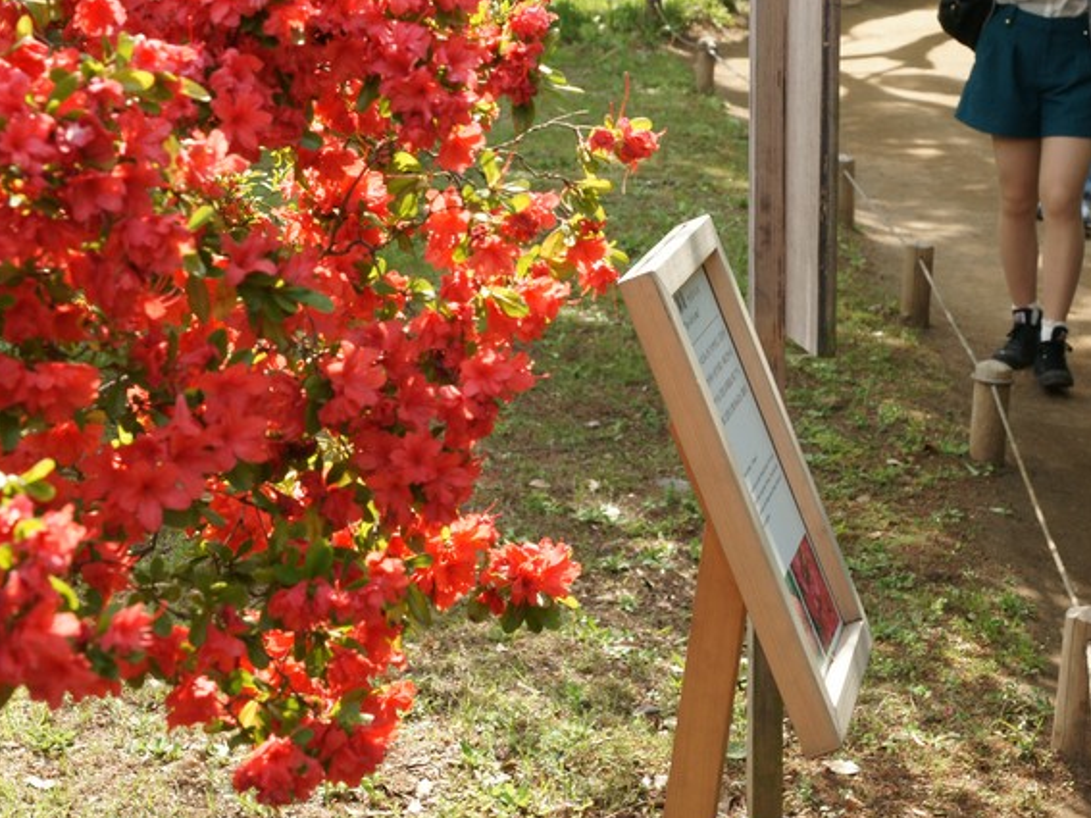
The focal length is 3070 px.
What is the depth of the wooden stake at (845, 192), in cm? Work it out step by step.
Opposite edges: (846, 154), (846, 231)
Real size ≈ 25.7 cm
Size in the image = 231 - 154 = 77 px
Distance from the camera = focal length × real size / size in the image = 3070 × 25.7 / 77 = 1024.7 cm
